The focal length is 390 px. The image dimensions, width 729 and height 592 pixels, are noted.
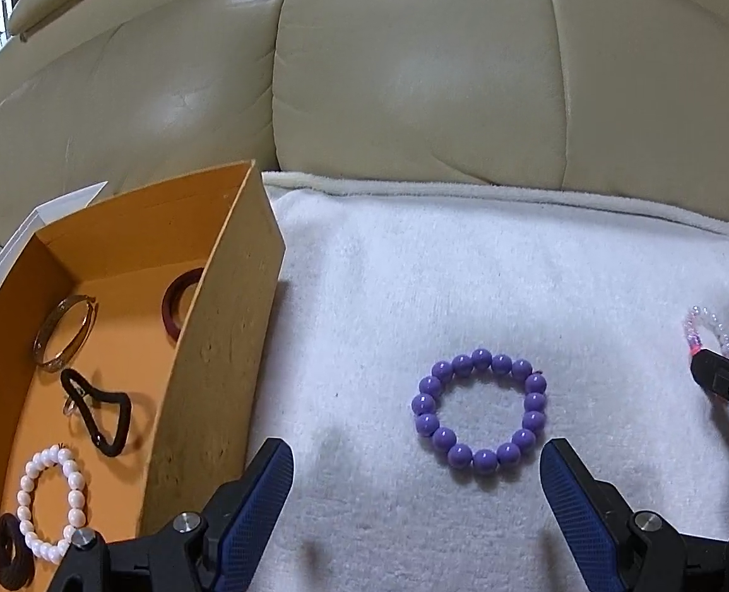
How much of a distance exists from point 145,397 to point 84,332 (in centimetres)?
8.7

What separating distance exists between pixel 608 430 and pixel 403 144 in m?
0.245

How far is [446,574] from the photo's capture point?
0.107m

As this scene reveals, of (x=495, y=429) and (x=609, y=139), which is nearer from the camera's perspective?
(x=495, y=429)

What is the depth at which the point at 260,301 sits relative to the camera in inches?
7.16

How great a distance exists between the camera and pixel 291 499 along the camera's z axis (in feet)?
0.440

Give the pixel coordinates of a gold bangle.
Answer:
(65, 334)

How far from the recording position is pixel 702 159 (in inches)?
8.98

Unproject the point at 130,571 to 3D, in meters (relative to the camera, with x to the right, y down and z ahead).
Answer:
(-0.054, 0.056, 0.057)

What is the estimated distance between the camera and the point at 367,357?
0.587 feet

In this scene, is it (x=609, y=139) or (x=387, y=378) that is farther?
(x=609, y=139)

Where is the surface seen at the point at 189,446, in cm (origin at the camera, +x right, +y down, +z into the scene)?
(-5.8, 4.6, 10.9)

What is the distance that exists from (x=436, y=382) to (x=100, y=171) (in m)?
0.392

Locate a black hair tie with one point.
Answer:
(98, 411)

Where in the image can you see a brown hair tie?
[14, 558]

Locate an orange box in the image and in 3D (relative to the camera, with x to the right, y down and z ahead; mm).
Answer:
(98, 363), at (-161, 34, 190)

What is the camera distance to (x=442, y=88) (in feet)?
0.869

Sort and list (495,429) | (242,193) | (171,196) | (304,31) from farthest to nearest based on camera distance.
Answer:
(304,31), (171,196), (242,193), (495,429)

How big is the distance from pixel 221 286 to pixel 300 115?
0.227 metres

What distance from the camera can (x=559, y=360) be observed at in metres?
0.164

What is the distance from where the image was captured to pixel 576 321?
18.0 centimetres

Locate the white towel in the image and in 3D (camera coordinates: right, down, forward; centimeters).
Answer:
[476,299], at (5.9, 0.1, 19.8)

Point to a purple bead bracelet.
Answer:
(480, 411)
